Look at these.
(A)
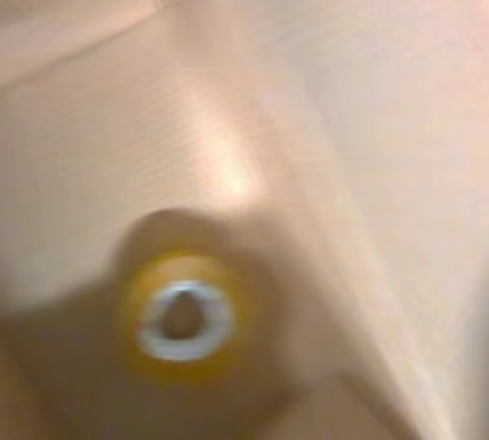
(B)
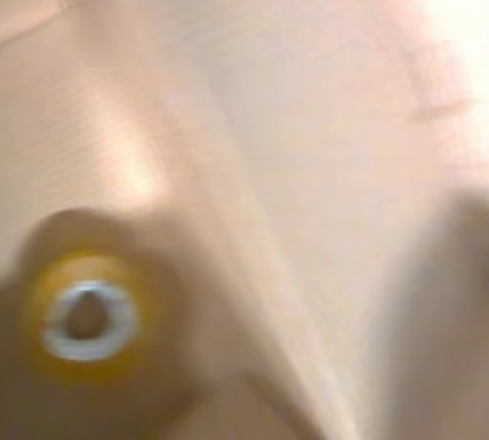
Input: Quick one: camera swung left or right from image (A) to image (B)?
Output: right
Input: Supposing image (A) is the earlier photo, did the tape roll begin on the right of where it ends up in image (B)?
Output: yes
